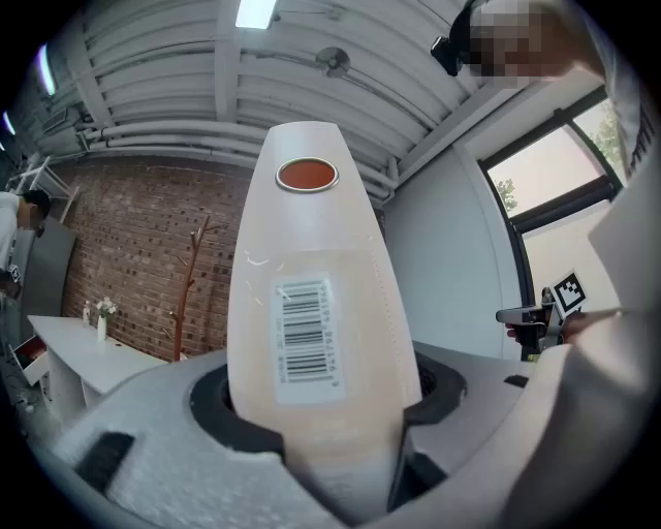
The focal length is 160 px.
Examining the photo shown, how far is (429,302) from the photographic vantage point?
1139 millimetres

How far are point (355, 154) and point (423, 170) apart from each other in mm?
771

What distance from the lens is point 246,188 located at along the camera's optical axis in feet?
4.195

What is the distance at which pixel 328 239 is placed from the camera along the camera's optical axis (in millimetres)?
90

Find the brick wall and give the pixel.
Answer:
(133, 258)

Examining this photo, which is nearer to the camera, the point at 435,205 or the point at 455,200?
the point at 455,200

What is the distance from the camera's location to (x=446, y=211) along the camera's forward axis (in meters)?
1.134

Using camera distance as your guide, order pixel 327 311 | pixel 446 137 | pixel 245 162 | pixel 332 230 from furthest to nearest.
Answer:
pixel 245 162 > pixel 446 137 > pixel 332 230 > pixel 327 311

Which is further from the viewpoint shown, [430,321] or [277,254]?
[430,321]

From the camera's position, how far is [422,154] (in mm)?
1212

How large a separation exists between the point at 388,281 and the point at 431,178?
5.920 feet

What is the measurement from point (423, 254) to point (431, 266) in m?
0.134

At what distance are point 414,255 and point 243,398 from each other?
157.2cm

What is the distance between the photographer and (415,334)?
1.159 m

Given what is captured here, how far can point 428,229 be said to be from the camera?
1.287 metres

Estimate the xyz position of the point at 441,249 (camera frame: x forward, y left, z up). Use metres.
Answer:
(1.140, -0.927, 0.118)

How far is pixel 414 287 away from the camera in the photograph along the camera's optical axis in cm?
129.8

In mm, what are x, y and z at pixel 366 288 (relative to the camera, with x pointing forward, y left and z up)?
(78, -18, -13)
